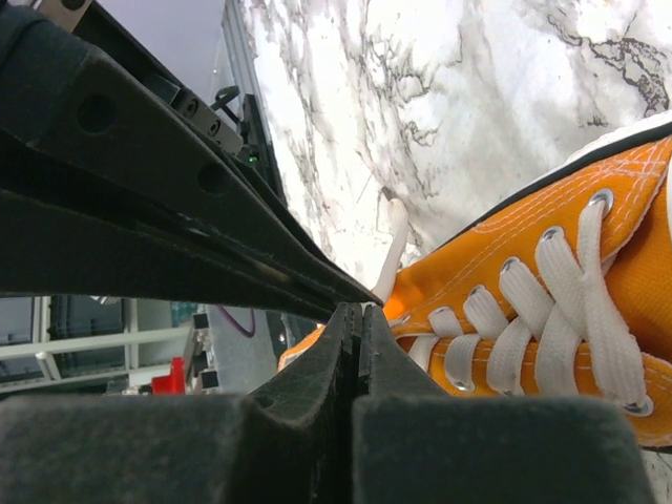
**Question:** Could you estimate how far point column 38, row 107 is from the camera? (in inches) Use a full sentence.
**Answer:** The distance from the camera to point column 38, row 107 is 3.4 inches.

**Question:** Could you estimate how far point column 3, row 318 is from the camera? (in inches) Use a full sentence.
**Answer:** The distance from the camera to point column 3, row 318 is 78.1 inches.

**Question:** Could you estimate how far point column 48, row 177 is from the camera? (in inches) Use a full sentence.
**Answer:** The distance from the camera to point column 48, row 177 is 3.9 inches.

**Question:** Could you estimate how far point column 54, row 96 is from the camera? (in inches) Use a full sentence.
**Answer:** The distance from the camera to point column 54, row 96 is 3.4 inches.

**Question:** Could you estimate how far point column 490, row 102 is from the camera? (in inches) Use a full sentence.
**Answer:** The distance from the camera to point column 490, row 102 is 7.7 inches.

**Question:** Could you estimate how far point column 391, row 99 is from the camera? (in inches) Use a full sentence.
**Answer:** The distance from the camera to point column 391, row 99 is 10.7 inches.

